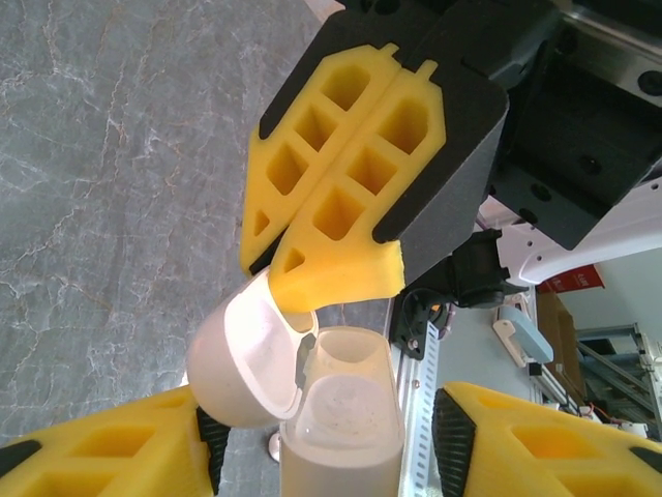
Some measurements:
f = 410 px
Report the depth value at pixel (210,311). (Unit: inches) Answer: 12.8in.
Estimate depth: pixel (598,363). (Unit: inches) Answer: 129.0in.
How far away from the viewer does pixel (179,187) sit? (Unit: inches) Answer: 13.0in.
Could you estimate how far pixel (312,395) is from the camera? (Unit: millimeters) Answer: 77mm.
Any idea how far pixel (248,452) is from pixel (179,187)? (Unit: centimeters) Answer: 21.9cm.
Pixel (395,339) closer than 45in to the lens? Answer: Yes.
